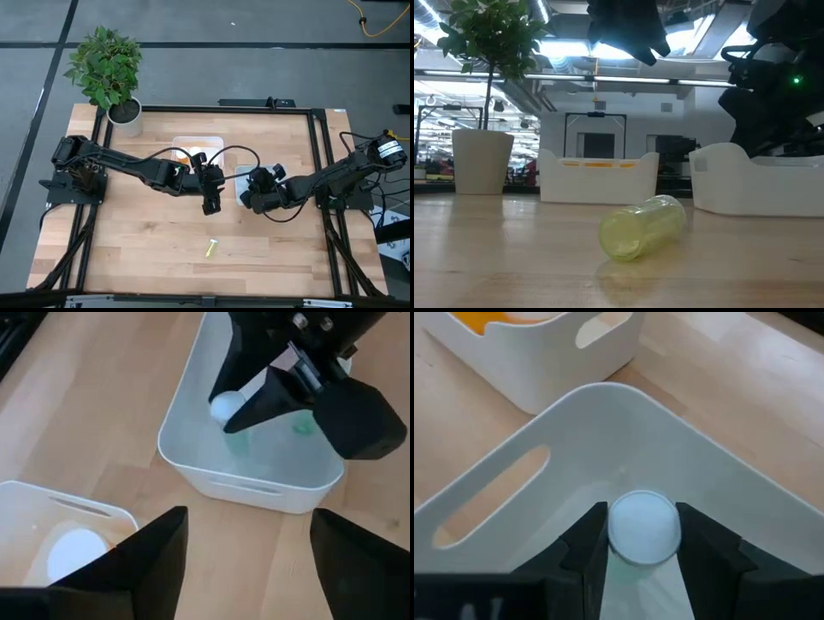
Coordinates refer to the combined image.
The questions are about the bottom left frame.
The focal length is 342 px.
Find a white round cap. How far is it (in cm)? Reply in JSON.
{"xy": [77, 553], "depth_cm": 24.3}
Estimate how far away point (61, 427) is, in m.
0.393
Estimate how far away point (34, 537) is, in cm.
31.6
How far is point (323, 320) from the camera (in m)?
0.180
